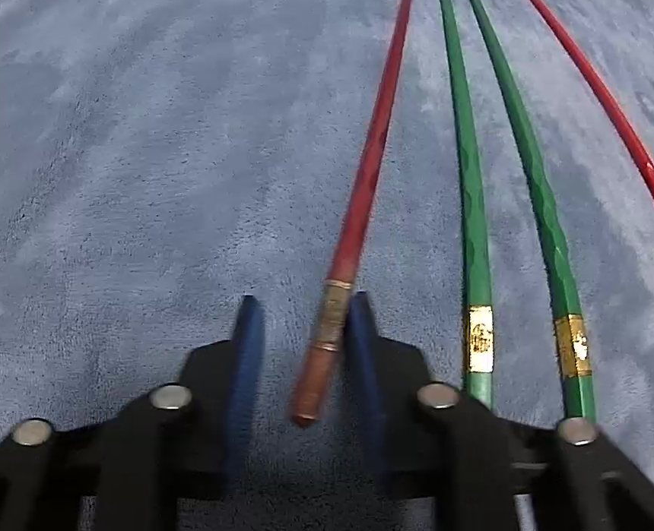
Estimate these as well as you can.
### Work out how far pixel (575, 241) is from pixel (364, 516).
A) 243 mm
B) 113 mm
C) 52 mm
B

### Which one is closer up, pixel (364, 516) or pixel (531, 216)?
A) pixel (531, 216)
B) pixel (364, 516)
B

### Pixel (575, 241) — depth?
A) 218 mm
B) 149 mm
B

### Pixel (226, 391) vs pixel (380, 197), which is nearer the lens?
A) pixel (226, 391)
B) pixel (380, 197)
A

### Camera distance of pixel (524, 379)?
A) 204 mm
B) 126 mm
B

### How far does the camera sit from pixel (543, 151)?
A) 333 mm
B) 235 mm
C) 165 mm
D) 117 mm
C

